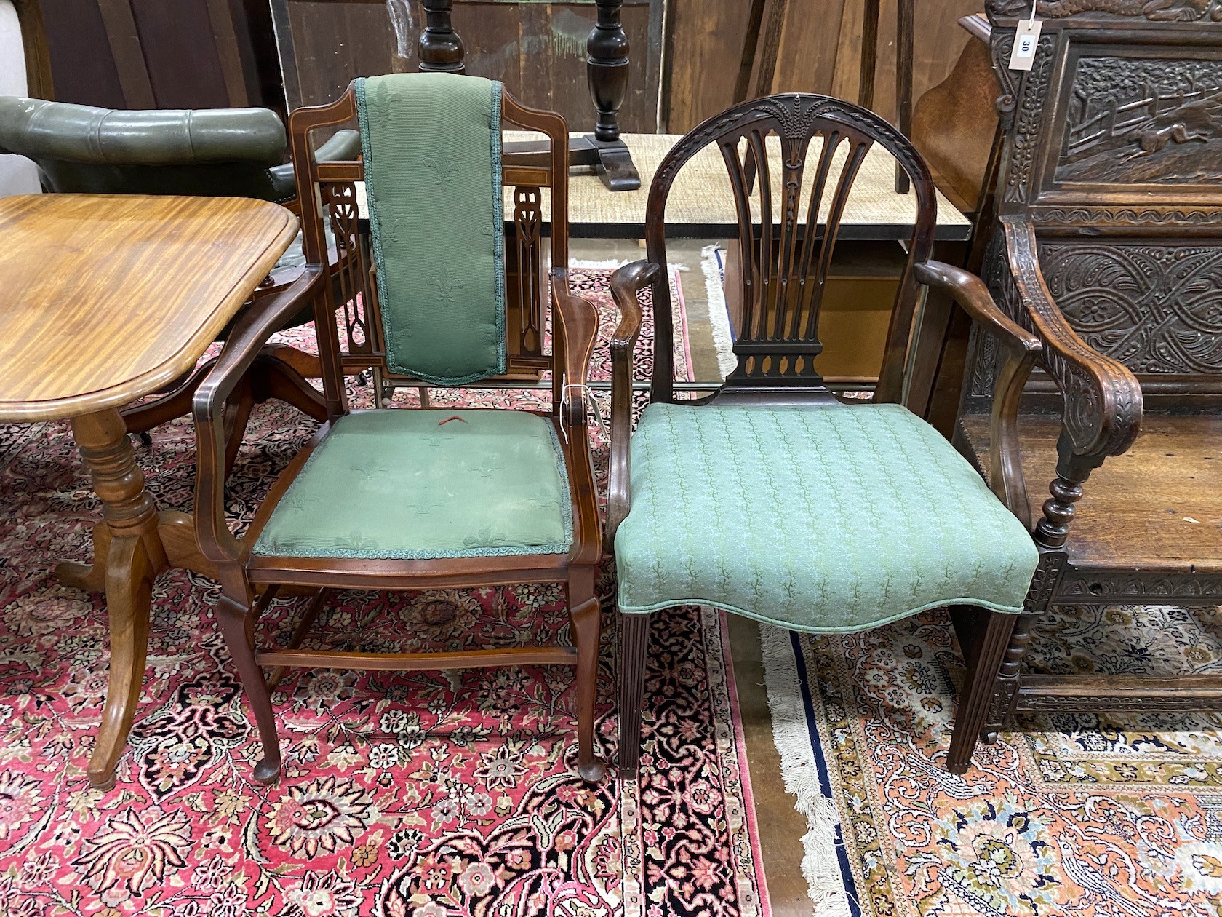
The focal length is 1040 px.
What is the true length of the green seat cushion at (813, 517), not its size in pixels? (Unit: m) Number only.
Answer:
0.54
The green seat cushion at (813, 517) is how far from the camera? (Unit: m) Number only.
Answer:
1.40
